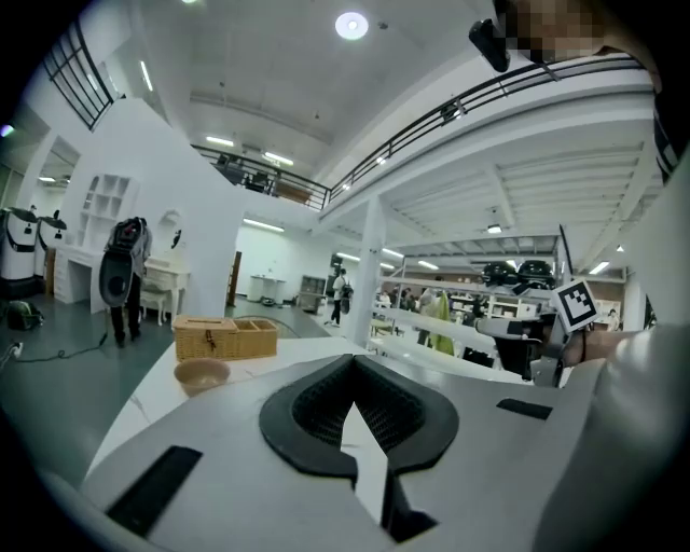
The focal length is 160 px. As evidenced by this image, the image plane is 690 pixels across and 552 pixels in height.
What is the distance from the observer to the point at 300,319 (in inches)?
144.05

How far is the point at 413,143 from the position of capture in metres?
1.684

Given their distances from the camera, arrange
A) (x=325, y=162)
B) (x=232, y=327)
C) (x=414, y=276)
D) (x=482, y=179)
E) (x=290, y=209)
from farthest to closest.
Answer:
(x=414, y=276) → (x=325, y=162) → (x=290, y=209) → (x=482, y=179) → (x=232, y=327)

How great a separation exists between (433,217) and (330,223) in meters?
2.509

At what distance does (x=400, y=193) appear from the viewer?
2251mm

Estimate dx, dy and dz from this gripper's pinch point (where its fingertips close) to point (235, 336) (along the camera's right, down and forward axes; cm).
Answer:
(-33.0, 12.0, 27.8)

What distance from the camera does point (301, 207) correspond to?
14.249 ft

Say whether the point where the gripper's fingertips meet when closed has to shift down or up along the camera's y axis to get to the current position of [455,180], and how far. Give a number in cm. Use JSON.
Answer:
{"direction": "up", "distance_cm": 142.6}

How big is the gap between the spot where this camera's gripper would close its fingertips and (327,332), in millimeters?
3174

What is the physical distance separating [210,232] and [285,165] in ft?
21.566

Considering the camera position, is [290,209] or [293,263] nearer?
[290,209]

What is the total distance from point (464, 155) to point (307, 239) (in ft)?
16.787

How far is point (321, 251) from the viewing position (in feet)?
19.336

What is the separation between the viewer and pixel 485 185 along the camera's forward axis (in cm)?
178.0

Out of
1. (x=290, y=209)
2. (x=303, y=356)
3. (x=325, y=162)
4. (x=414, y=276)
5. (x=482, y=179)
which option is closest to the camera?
(x=303, y=356)

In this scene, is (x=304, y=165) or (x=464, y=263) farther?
(x=304, y=165)

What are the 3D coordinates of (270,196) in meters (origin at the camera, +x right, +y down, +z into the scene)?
(-2.132, -2.098, 3.849)

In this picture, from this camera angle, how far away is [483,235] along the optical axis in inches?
46.42

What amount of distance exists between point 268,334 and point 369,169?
4017mm

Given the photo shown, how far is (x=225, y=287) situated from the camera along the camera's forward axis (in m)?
2.154

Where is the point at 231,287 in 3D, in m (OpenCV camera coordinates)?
(-2.819, 0.287, 3.369)

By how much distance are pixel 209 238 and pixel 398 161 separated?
2.952 meters

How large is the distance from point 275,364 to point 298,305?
5.230 m

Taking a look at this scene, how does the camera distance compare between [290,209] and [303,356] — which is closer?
[303,356]

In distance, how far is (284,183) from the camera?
4.072 meters

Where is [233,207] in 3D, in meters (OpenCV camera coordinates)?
(-1.873, -1.090, 2.183)

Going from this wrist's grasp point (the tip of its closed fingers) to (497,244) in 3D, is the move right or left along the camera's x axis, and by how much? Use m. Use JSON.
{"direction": "right", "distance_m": 1.378}
